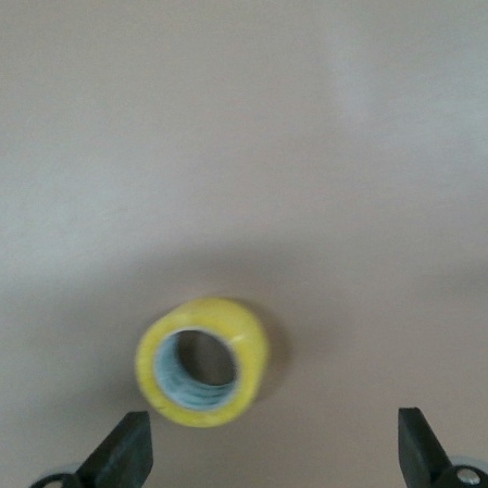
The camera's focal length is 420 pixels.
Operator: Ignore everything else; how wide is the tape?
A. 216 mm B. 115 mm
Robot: B. 115 mm
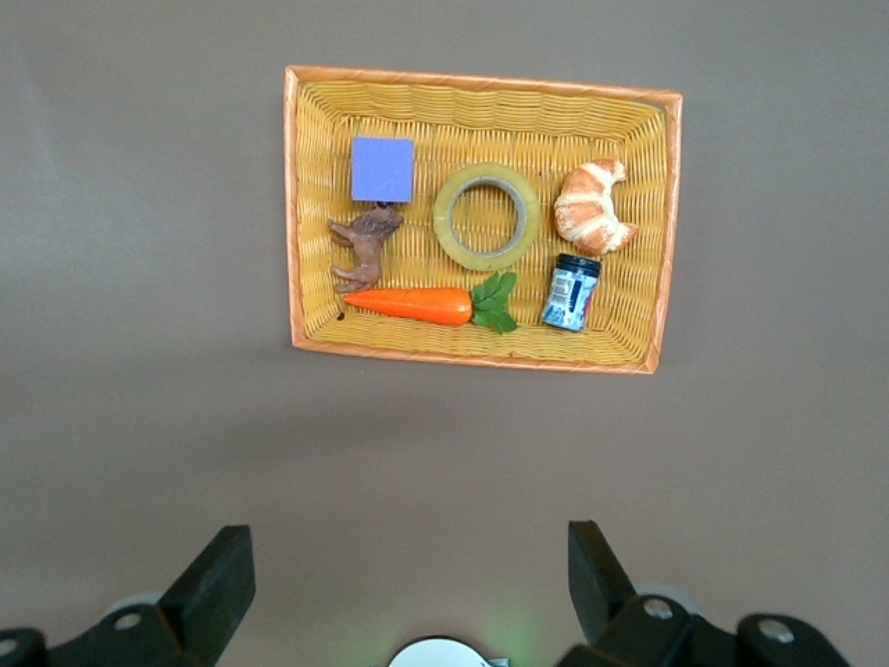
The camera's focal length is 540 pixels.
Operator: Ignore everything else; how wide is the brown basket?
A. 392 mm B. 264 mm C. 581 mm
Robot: A. 392 mm
